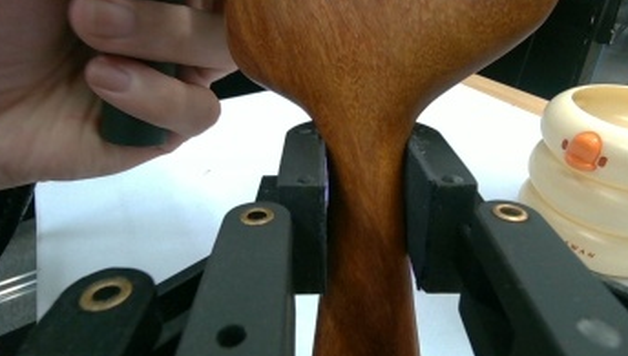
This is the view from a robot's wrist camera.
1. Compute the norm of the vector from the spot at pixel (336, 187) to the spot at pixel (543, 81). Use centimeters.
It's about 157.4 cm.
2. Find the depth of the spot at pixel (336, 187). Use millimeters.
It's 90 mm away.
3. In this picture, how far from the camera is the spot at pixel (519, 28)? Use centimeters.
Looks like 8.7 cm.
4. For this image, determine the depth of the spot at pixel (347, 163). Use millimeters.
Around 90 mm.
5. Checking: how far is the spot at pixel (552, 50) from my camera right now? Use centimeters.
Roughly 132.2 cm from the viewpoint.
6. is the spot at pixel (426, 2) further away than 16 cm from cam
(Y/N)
N.
